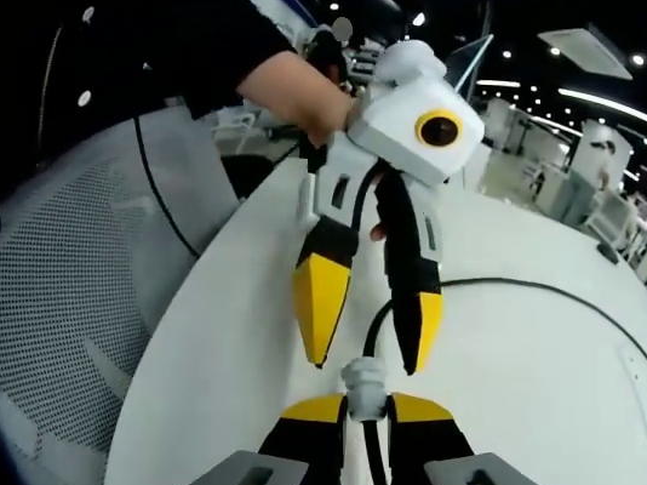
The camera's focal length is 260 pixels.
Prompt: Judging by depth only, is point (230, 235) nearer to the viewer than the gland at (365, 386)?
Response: No

